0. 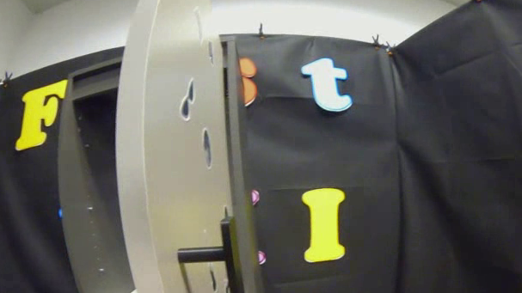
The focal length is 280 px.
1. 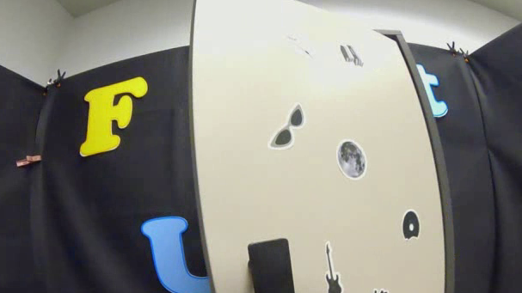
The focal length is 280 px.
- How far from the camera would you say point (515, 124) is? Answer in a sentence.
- The depth of point (515, 124) is 0.741 m.
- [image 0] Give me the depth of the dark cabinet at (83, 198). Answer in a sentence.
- From the look of it, the dark cabinet at (83, 198) is 0.533 m from the camera.
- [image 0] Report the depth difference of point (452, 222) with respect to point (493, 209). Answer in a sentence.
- The extra depth of point (452, 222) over point (493, 209) is 0.148 m.
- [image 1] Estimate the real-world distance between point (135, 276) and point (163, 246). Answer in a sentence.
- A string stretched from point (135, 276) to point (163, 246) would measure 0.147 m.
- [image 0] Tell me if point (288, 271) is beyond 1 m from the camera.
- no
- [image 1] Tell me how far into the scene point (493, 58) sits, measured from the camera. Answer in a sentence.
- The range from the camera to point (493, 58) is 0.815 m.
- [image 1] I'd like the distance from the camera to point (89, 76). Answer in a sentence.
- Point (89, 76) lies at roughly 0.930 m from the camera.
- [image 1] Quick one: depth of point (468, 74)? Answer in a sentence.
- The camera is separated from point (468, 74) by 0.948 m.
